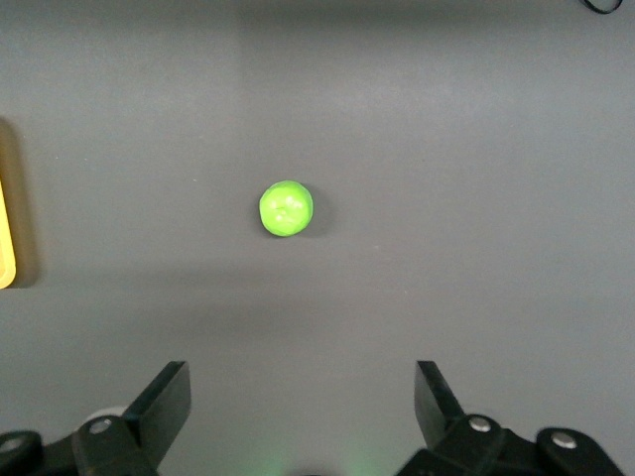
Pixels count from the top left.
(1) I want to know how far the point at (256, 168) is from the camera. I need it in centimeters. Round it. Digits only.
Solution: 57
(2) From where this photo was taken, how far away is the point at (359, 39)? I need it in centimeters. Round it. Digits only.
Solution: 52
(3) Camera distance of the point at (483, 181)? I need it in centimeters. Round it. Digits only.
Solution: 57
(4) How much more distant from the viewpoint is the point at (144, 87) than the point at (460, 437)? I need it in centimeters. Round it. Digits only.
Solution: 44
(5) camera to the point at (182, 96) distance pls
I need it in centimeters. Round it. Digits only.
Solution: 55
(6) Camera distance of the point at (388, 202)? I need it in centimeters. Round it. Digits only.
Solution: 58
(7) Give an estimate of the distance between the point at (483, 181) and the point at (144, 87). I need it in centimeters. Round it. Digits only.
Solution: 51
(8) Based on this photo, what's the distance between the point at (256, 168) and the point at (388, 202)? I need it in centimeters. Round it. Digits only.
Solution: 20
